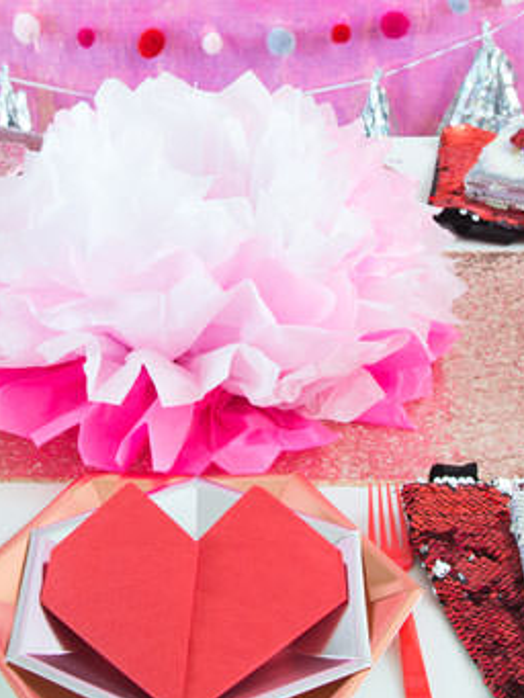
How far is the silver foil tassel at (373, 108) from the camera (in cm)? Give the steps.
Edge pixels: (376, 70), (379, 138)
Real size: about 10.0 cm
Apparent size = sqrt((379 - 376)^2 + (138 - 70)^2) = 68 px
Focal length: about 1150 px
Distance = focal length * real size / apparent size = 1150 * 10.0 / 68 = 169.1 cm
